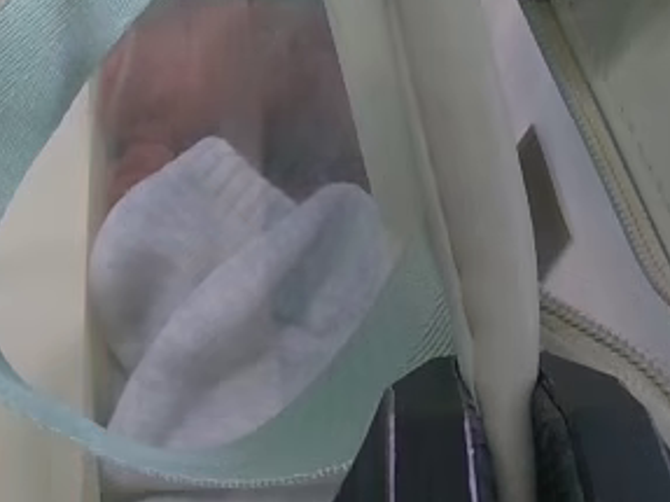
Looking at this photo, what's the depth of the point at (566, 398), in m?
0.076
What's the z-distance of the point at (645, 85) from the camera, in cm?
14.8
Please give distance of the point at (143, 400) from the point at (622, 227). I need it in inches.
4.2
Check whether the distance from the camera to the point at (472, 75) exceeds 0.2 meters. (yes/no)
no
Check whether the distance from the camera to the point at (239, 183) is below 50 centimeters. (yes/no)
yes
